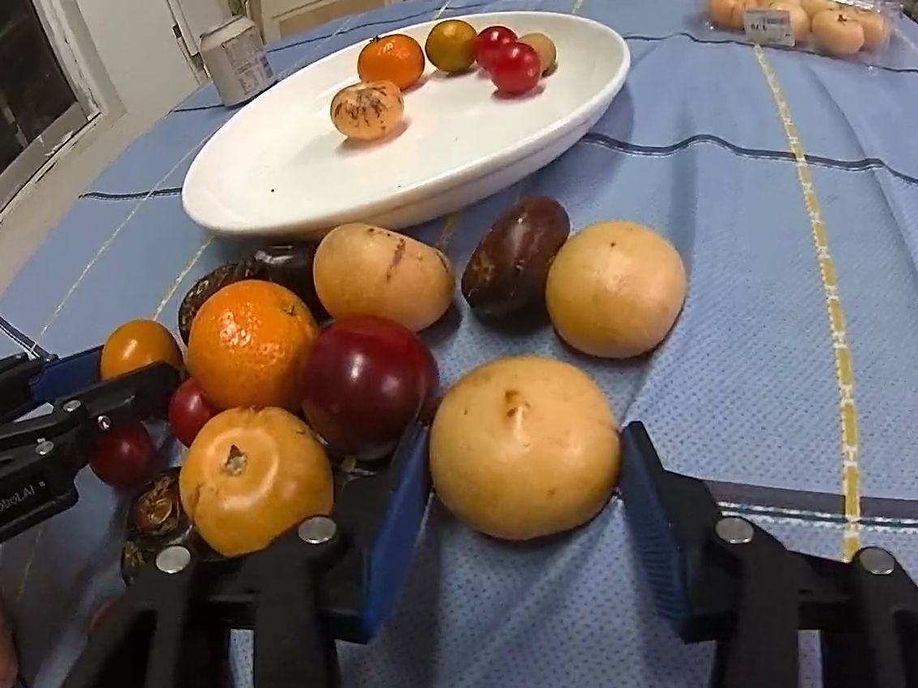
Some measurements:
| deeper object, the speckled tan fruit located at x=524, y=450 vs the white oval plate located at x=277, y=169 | white oval plate |
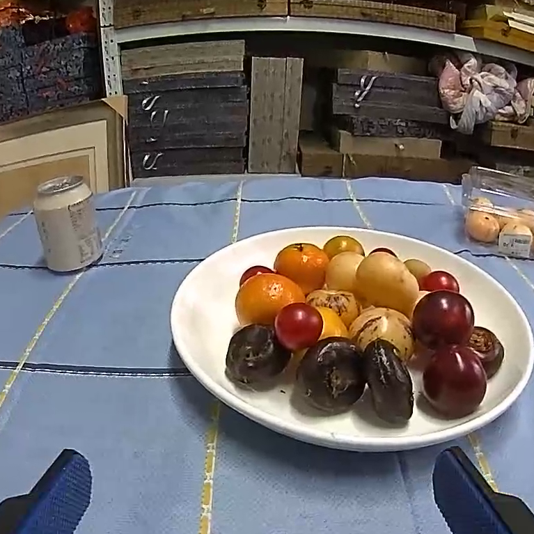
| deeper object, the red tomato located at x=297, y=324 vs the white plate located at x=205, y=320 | white plate |
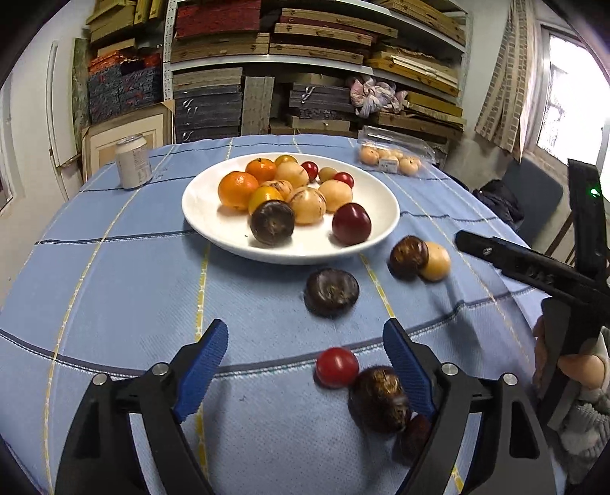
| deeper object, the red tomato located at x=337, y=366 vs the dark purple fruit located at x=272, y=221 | dark purple fruit |
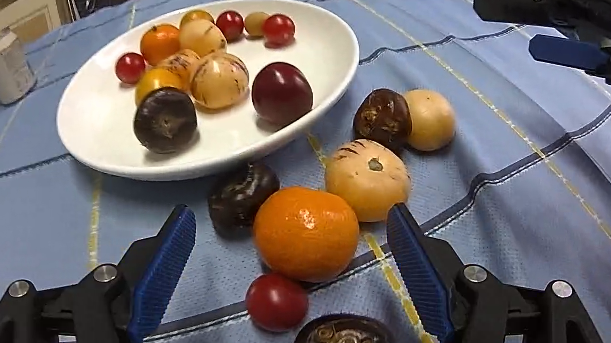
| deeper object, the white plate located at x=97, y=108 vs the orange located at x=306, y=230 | white plate |
